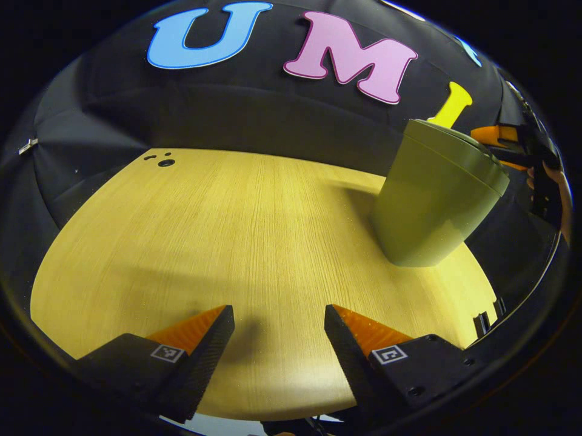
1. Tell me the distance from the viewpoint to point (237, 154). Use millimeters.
629 millimeters
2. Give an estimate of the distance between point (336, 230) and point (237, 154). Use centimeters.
46.2 centimeters
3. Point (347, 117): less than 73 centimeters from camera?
yes
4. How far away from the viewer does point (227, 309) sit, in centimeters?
13.0 centimeters
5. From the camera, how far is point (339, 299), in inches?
10.1 inches
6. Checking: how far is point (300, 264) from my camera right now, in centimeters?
29.9 centimeters
